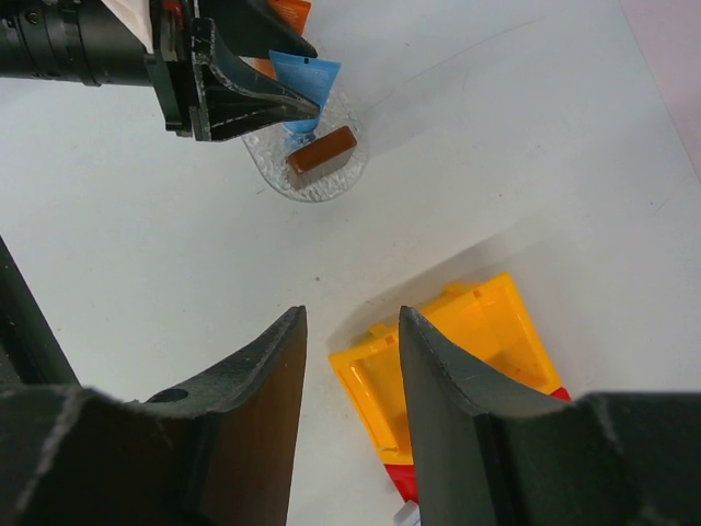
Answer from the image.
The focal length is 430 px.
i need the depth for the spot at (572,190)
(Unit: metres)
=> approximately 0.476 m
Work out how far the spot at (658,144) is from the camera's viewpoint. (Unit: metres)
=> approximately 0.492 m
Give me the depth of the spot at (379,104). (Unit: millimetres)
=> approximately 446 mm
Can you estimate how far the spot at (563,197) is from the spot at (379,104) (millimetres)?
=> approximately 228 mm
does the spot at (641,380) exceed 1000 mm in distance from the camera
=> no
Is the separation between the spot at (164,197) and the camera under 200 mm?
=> no
